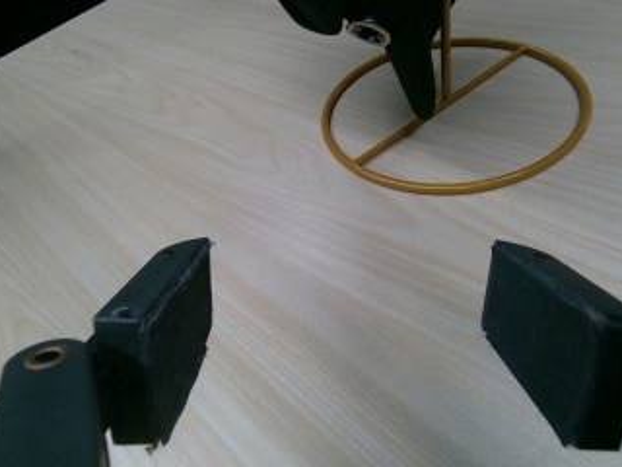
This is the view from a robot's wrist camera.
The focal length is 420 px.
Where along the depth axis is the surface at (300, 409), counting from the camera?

It's roughly 16.9 cm from the lens.

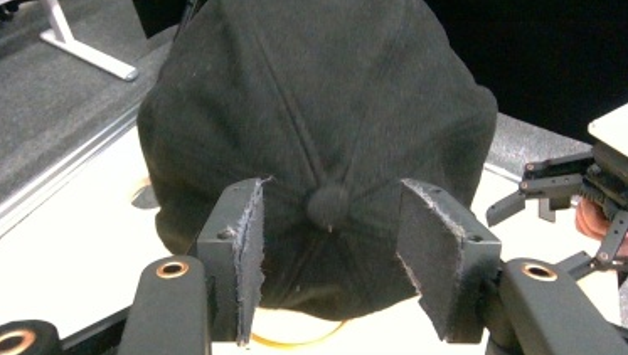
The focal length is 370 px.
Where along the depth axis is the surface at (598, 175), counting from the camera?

It's roughly 32.0 cm from the lens.

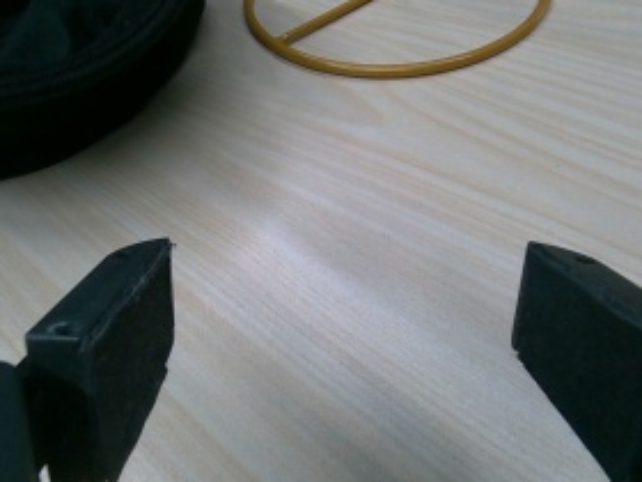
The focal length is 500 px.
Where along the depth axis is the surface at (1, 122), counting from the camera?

It's roughly 17.9 cm from the lens.

